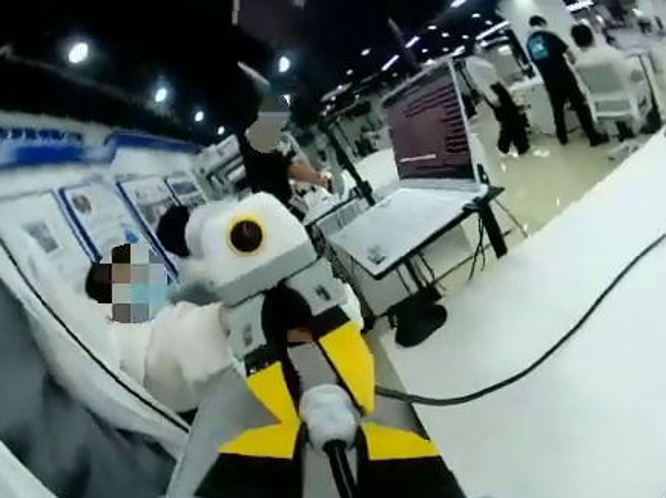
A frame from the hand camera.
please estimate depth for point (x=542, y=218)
6.5 feet.
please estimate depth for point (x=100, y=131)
7.4 feet.
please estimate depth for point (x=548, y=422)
0.8 feet.
